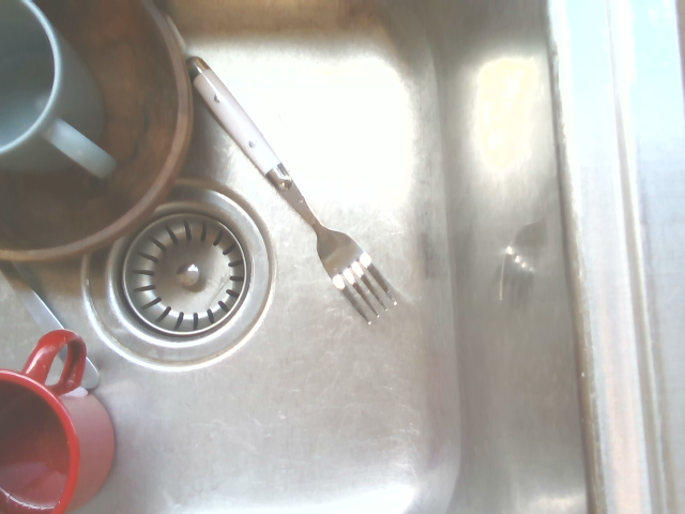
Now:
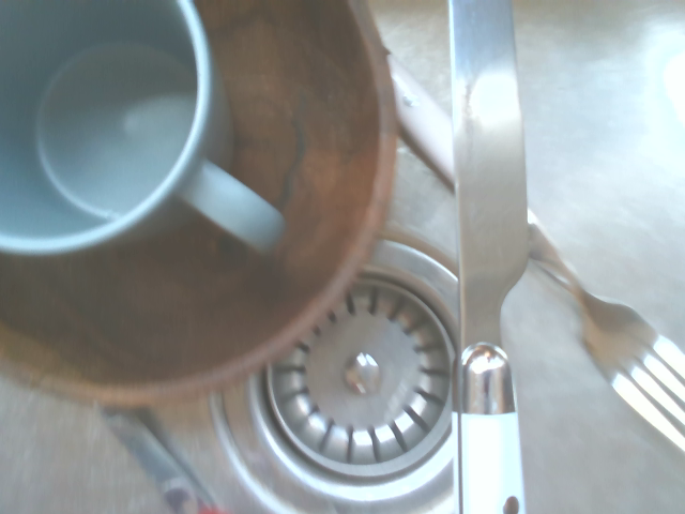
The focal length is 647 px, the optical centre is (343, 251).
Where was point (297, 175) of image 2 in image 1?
[143, 140]
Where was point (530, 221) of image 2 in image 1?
[287, 176]
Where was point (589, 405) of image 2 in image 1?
[318, 293]
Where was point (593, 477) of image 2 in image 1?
[317, 337]
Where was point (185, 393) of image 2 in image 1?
[51, 258]
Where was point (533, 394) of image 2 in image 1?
[285, 286]
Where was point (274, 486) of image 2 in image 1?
[118, 336]
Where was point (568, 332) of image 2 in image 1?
[309, 248]
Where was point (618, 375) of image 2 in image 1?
[335, 275]
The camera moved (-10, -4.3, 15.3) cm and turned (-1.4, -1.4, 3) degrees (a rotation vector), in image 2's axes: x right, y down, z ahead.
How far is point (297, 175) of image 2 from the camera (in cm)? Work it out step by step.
Same point in image 1: (143, 140)
Lens distortion: small
Without the rotation = (143, 140) rotated by (1.4, 1.4, -3) degrees = (153, 135)
Parallax in x = 153 - 297 = -144 px
Pixels from centre = 153 - 343 = -190 px
Depth = (focal length × move right - pixels from centre × move ahead) / parallax = (647 × (-10) - (-190) × 15.3) / (-144) = (-6470 - (-2907)) / (-144) = -3563 / (-144) = 24.7 cm
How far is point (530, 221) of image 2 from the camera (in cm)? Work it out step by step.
Same point in image 1: (287, 176)
Lens distortion: small
Without the rotation = (287, 176) rotated by (1.4, 1.4, -3) degrees = (298, 163)
Parallax in x = 298 - 530 = -232 px
Pixels from centre = 298 - 343 = -45 px
Depth = (focal length × move right - pixels from centre × move ahead) / parallax = (647 × (-10) - (-45) × 15.3) / (-232) = (-6470 - (-688.5)) / (-232) = -5781.5 / (-232) = 24.9 cm
